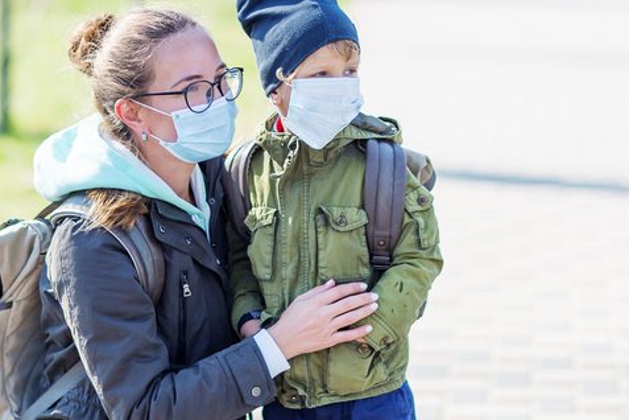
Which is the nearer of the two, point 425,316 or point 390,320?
point 390,320

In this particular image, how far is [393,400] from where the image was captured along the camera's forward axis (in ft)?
10.4

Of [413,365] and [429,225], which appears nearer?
[429,225]

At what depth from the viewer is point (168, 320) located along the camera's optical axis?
3044 mm

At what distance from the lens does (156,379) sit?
2.93m

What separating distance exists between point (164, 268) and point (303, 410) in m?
0.49

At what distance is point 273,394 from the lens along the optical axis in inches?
116

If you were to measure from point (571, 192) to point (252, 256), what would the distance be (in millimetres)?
5390

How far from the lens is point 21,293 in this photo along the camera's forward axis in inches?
121

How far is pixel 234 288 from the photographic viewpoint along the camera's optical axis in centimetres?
322

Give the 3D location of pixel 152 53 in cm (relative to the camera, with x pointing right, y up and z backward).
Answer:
(-34, 33, -305)

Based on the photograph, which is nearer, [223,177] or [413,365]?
[223,177]

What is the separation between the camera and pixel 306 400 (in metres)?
3.13

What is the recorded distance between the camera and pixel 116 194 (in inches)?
118

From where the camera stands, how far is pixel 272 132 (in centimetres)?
319

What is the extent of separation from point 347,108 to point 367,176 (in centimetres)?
15

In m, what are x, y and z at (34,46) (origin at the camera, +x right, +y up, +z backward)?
(-2.55, 1.48, -13.23)

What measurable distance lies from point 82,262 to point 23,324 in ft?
0.93

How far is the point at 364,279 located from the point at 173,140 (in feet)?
1.66

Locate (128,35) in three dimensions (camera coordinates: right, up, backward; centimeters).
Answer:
(-39, 37, -306)

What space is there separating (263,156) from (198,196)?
0.18 m
